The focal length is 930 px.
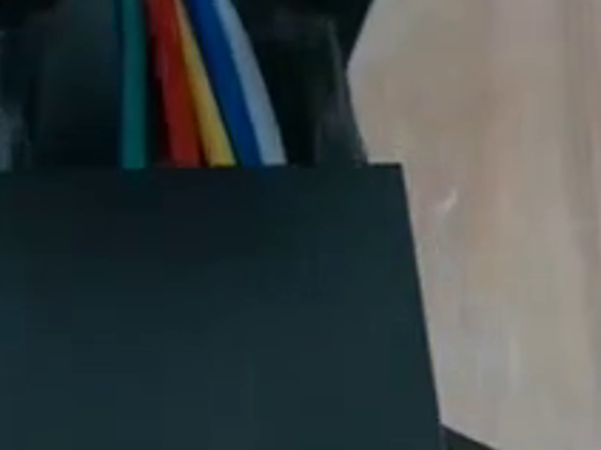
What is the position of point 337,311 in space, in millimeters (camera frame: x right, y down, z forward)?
(3, 9, 97)

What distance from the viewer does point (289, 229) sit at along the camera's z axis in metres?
0.101

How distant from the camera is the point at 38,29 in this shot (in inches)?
4.61

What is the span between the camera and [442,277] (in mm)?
154

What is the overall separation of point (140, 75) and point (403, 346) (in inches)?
1.88

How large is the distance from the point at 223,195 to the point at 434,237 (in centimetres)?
6.4

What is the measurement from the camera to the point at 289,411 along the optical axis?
0.091 metres

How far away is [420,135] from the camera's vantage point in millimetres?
167

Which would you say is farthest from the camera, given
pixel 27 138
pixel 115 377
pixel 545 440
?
pixel 545 440

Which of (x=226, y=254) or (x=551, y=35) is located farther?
(x=551, y=35)

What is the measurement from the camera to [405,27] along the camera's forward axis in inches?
6.98

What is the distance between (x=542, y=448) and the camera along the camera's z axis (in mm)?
142

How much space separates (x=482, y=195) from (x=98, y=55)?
0.239 ft

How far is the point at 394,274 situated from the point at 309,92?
0.105ft

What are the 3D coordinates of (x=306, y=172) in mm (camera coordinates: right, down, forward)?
(0, -6, 104)

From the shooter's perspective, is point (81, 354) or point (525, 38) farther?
point (525, 38)

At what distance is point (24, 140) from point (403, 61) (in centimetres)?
8.3

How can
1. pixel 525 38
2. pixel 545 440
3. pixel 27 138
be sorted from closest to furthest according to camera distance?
1. pixel 27 138
2. pixel 545 440
3. pixel 525 38

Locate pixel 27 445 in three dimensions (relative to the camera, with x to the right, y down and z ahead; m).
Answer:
(-0.026, 0.021, 0.084)

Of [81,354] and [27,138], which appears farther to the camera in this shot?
[27,138]

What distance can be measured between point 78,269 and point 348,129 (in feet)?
0.138

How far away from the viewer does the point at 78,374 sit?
0.292ft

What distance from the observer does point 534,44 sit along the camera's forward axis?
0.177m
